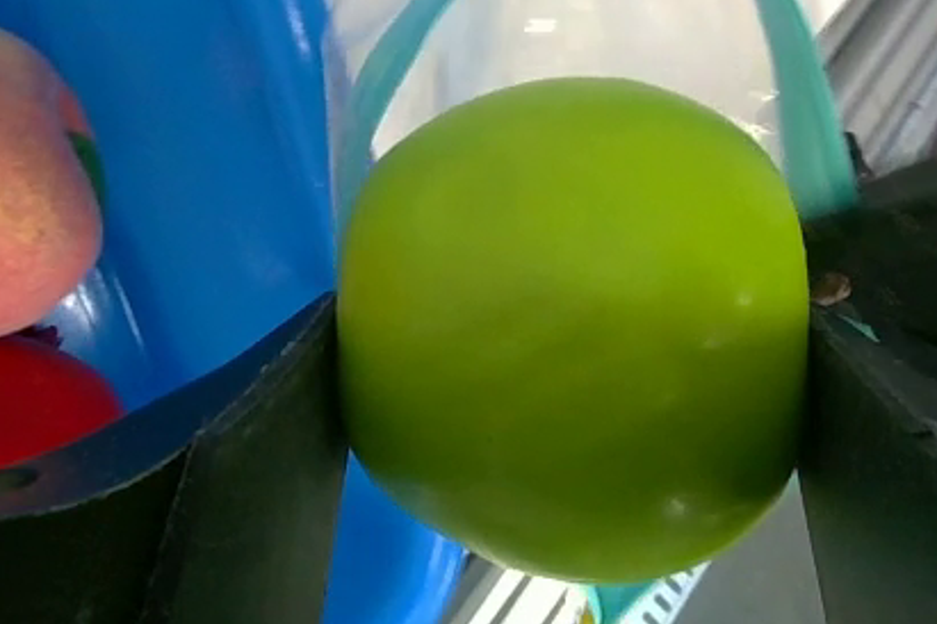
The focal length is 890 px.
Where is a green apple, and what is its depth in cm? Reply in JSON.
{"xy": [575, 258], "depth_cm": 11.4}
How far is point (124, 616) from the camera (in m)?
0.070
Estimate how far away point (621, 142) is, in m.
0.121
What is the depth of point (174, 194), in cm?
23.4
